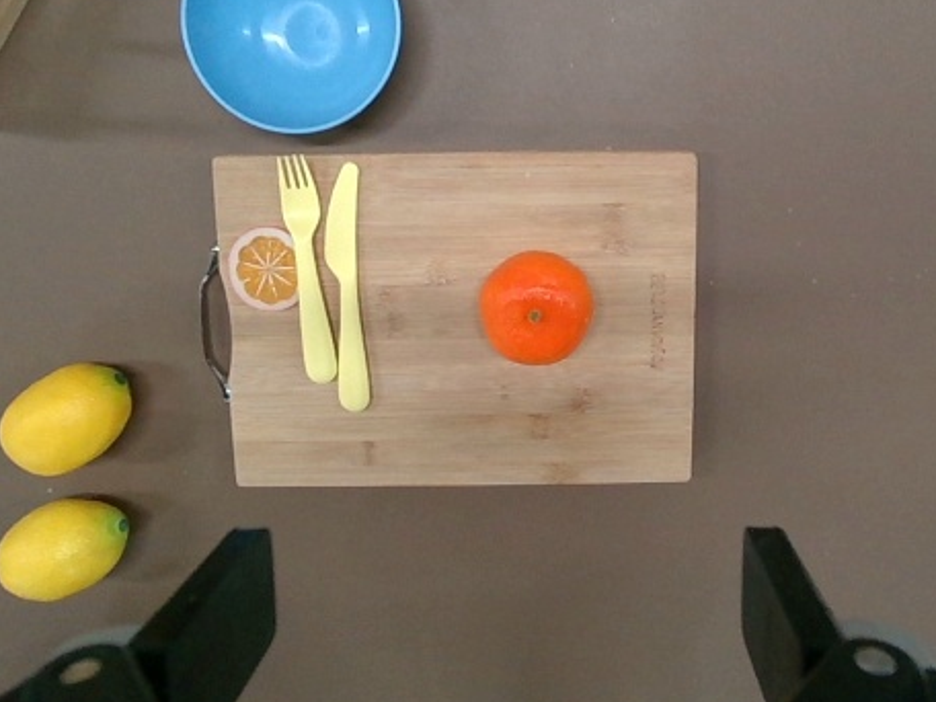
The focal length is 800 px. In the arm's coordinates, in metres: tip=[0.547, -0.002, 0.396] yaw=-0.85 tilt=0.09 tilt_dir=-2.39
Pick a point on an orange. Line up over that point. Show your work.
Orange: pixel (538, 302)
Spot straight below the gripper: (544, 234)
Offset right in the image ≈ -0.003 m
Offset up in the image ≈ -0.033 m
Image right, in the arm's axes = (cos(yaw), sin(yaw)) = (cos(-0.85), sin(-0.85)) = (0.660, -0.751)
Image up, in the arm's axes = (-sin(yaw), cos(yaw)) = (0.751, 0.660)
Move = offset right · image right + offset up · image up = -0.003 · (0.660, -0.751) + (-0.033) · (0.751, 0.660) = (-0.027, -0.020) m
New position = tip + move = (0.547, -0.002) + (-0.027, -0.020) = (0.520, -0.022) m
Length of the move = √((-0.027)² + (-0.020)²) = 0.034 m
Lined up to begin with (within 0.02 m)? 0.034 ≥ 0.02, so no
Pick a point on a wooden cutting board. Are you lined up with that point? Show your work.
Wooden cutting board: pixel (460, 415)
Spot straight below the gripper: (544, 234)
Offset right in the image ≈ -0.063 m
Offset up in the image ≈ -0.129 m
Image right, in the arm's axes = (cos(yaw), sin(yaw)) = (cos(-0.85), sin(-0.85)) = (0.660, -0.751)
Image up, in the arm's axes = (-sin(yaw), cos(yaw)) = (0.751, 0.660)
Move = offset right · image right + offset up · image up = -0.063 · (0.660, -0.751) + (-0.129) · (0.751, 0.660) = (-0.138, -0.038) m
New position = tip + move = (0.547, -0.002) + (-0.138, -0.038) = (0.409, -0.040) m
Length of the move = √((-0.138)² + (-0.038)²) = 0.143 m
Lined up (within 0.02 m)? 0.143 ≥ 0.02, so no
